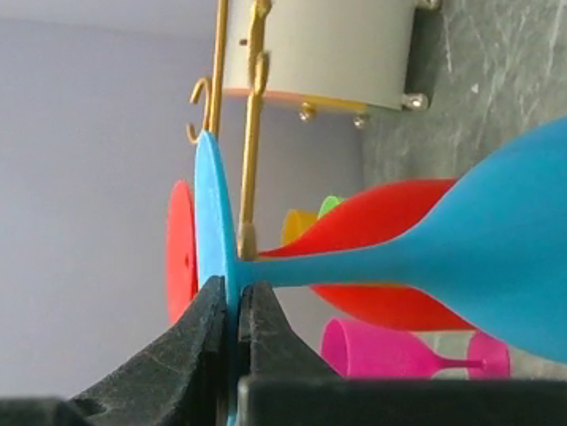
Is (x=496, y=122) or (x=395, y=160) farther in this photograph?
(x=395, y=160)

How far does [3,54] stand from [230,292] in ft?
3.128

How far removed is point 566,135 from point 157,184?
2.716 ft

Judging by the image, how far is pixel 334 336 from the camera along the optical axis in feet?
2.052

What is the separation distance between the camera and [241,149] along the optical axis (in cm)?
99.9

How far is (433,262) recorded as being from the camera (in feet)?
0.538

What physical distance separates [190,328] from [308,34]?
65.4cm

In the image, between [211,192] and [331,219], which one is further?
[331,219]

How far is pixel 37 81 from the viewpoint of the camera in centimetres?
95.0

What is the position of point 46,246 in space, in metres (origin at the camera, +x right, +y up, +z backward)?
(-0.338, -0.048, -0.878)

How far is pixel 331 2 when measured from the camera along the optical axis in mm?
721

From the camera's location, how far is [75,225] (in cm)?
89.8

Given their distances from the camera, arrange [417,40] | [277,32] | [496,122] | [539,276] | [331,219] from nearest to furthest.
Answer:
[539,276]
[331,219]
[496,122]
[277,32]
[417,40]

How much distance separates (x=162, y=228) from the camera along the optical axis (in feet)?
3.048

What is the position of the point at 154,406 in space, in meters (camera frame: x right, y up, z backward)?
(-0.016, -0.024, -0.076)

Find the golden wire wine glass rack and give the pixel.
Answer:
(255,81)

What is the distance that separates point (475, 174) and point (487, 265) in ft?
0.087

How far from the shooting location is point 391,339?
0.580m
